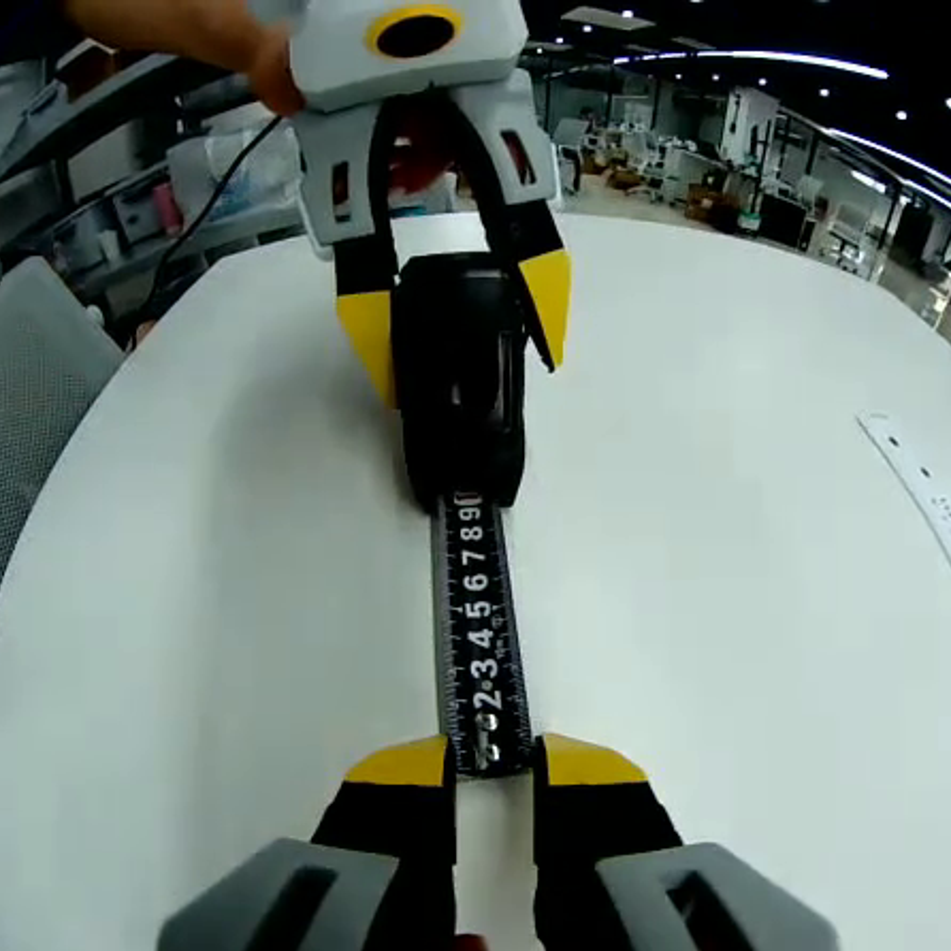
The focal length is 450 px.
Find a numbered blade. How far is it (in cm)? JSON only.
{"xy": [487, 726], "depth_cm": 11.6}
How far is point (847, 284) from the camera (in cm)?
48.5
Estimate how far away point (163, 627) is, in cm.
13.9
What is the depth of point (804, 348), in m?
0.296
